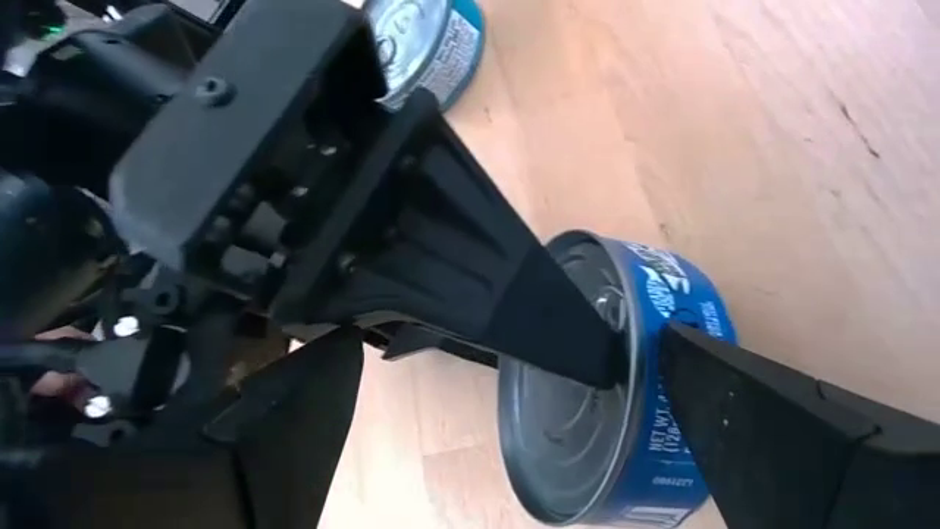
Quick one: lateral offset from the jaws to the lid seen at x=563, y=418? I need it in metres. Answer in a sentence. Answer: For the fingers to line up with the lid seen at x=563, y=418, the hand should shift 0.018m to the right.
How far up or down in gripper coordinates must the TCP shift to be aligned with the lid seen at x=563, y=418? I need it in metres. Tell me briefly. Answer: It's 0.035m down.
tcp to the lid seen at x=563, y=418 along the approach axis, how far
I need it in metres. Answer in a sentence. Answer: The approach depth from the fingertips to the lid seen at x=563, y=418 is about 0.019m.
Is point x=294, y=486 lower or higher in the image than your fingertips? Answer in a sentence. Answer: In the image, point x=294, y=486 appears lower than the fingertips.
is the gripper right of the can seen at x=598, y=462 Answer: No
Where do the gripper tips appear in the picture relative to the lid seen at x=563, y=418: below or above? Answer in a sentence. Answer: In the picture, the gripper tips are above the lid seen at x=563, y=418.
